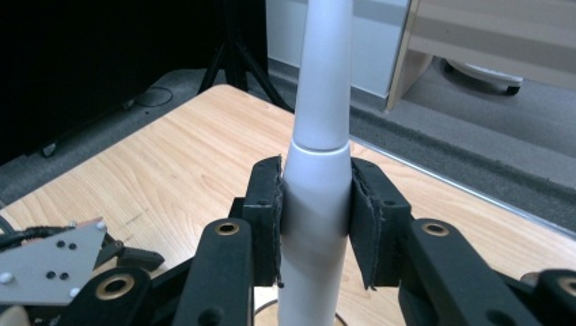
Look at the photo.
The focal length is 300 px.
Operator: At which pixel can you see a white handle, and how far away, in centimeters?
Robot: (317,197), 9 cm
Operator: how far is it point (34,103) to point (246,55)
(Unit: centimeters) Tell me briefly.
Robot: About 89 cm.
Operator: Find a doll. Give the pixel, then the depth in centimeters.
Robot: I can't spot any doll.
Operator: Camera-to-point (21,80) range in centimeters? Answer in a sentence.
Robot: It's roughly 110 cm from the lens.
